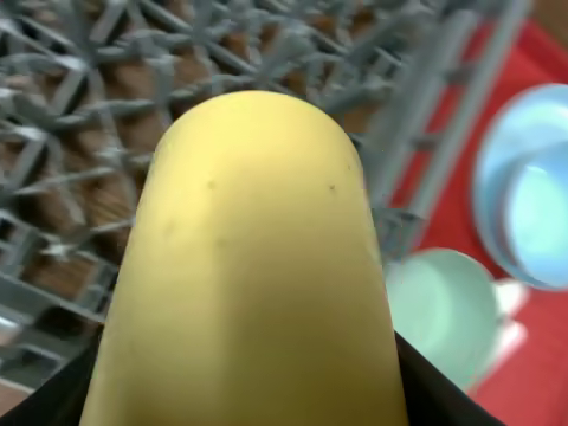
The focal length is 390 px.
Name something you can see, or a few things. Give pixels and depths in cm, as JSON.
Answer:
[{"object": "cup", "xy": [250, 237], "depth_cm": 7.0}]

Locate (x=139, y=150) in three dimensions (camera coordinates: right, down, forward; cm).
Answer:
(-10.2, -4.4, 26.2)

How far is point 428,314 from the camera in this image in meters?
0.348

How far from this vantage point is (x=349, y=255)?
0.077m

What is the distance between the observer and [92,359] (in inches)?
2.84

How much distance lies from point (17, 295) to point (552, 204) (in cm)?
44.9

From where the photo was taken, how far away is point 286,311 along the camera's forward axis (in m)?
0.065

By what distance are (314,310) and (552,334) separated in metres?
0.433

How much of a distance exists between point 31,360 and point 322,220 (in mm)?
178

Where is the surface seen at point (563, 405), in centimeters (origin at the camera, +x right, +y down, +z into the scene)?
(27.9, 19.3, 40.6)

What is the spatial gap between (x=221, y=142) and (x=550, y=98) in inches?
15.17

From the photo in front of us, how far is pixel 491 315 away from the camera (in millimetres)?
322

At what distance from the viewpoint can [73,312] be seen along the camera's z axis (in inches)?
9.32

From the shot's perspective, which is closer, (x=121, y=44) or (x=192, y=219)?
(x=192, y=219)

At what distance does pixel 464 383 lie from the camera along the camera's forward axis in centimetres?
31.7

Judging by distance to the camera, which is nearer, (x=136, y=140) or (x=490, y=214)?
(x=136, y=140)

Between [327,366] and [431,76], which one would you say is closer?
[327,366]

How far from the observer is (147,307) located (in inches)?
2.60
